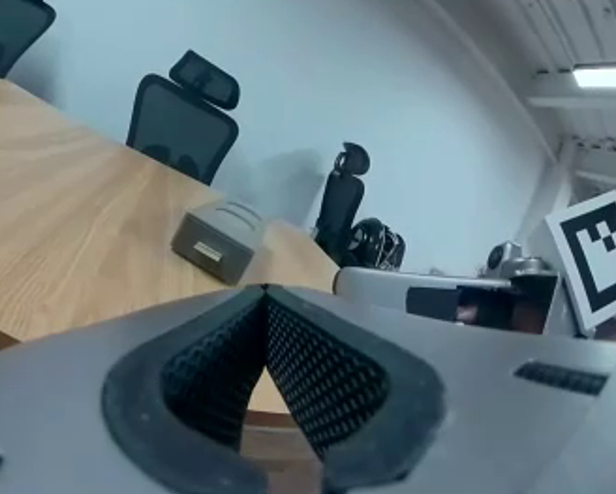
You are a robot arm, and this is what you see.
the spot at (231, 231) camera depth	0.4 m
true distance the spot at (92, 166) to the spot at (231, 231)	0.3 m
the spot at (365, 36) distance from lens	1.6 m
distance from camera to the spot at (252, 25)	1.3 m
